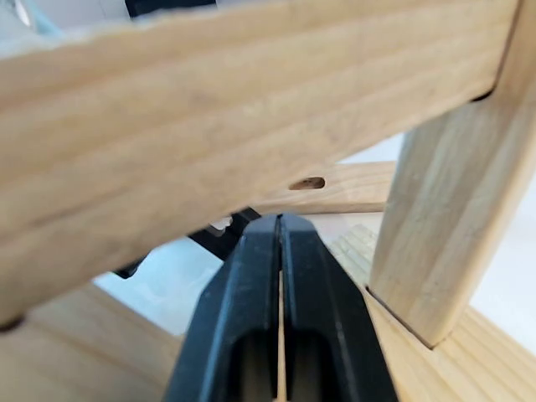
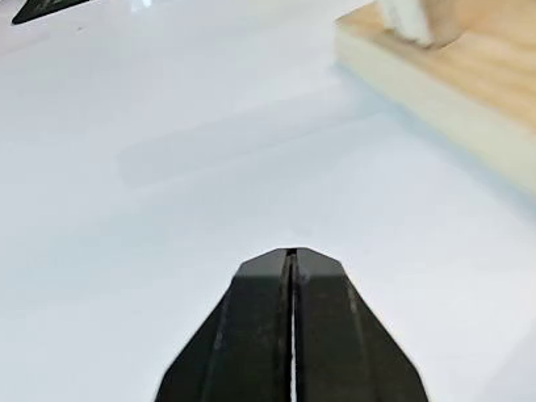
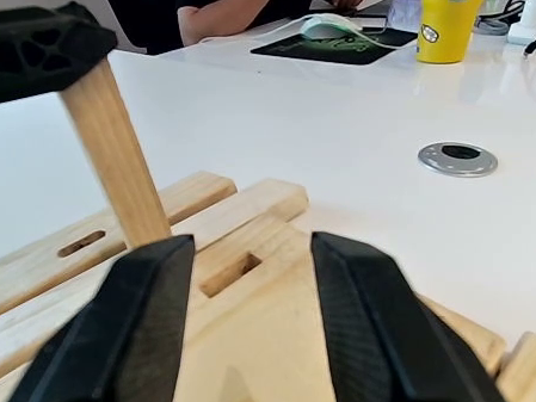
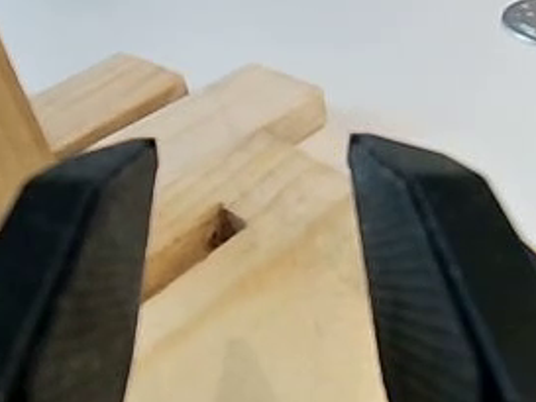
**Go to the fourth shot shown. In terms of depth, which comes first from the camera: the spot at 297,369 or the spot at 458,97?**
The spot at 297,369 is closer.

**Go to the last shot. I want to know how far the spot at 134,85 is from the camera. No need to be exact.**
Looks like 23 cm.

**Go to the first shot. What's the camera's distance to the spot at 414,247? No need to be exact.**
About 11 cm from the camera.

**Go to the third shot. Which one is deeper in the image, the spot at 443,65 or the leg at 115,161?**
The spot at 443,65 is the farther one.

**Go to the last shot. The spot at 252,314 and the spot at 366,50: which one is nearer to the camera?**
The spot at 252,314 is closer.

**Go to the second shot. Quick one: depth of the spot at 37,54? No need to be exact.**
I'd estimate 42 cm.

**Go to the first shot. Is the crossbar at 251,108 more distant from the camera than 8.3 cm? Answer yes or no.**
No

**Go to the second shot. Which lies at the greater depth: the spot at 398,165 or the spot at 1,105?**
Farther: the spot at 1,105

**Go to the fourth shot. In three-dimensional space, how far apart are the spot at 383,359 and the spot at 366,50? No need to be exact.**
About 21 cm apart.

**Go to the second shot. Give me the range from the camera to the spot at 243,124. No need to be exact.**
Somewhere near 24 cm.

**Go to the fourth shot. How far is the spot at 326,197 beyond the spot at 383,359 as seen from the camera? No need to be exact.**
8 cm farther.

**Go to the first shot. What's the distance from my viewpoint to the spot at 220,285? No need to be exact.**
It's about 7 cm away.

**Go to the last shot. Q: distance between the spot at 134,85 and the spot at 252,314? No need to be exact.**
~13 cm

